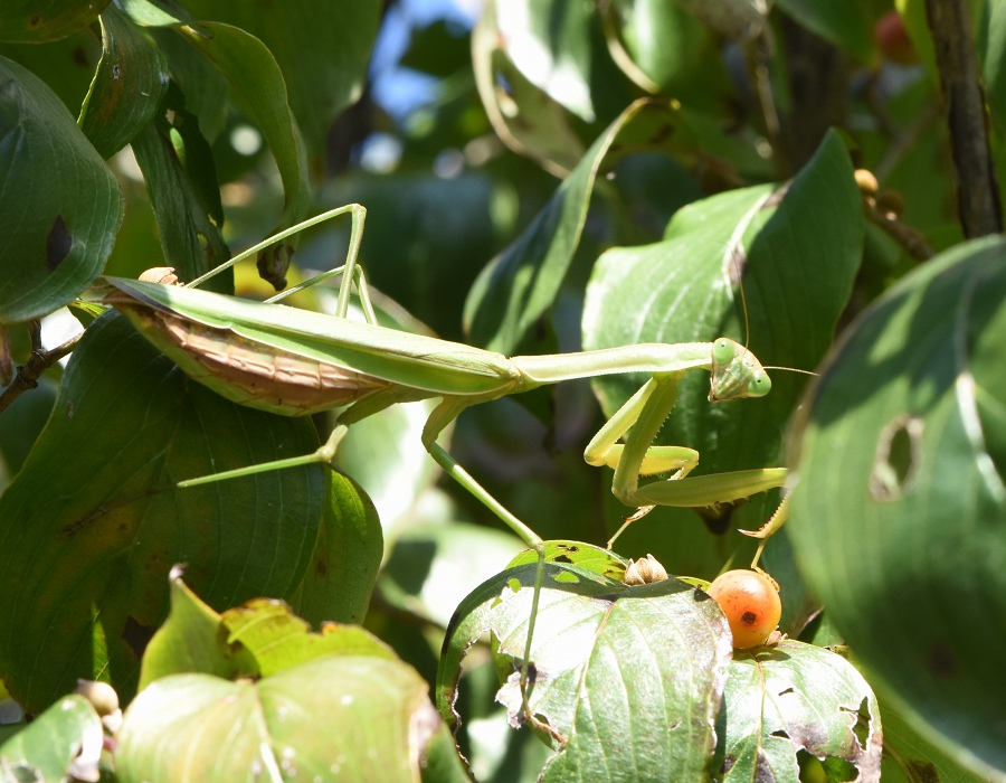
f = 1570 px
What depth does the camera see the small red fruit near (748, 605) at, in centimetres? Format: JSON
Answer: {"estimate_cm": 20.5}
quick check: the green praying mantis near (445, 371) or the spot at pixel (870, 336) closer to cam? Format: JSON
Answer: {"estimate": "spot at pixel (870, 336)"}
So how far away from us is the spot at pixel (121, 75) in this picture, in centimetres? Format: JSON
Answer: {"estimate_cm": 20.8}
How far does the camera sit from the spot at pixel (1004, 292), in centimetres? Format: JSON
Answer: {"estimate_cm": 15.0}
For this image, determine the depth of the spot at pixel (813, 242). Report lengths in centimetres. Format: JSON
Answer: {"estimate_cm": 24.8}
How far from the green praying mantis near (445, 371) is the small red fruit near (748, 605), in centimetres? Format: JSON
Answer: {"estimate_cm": 5.5}
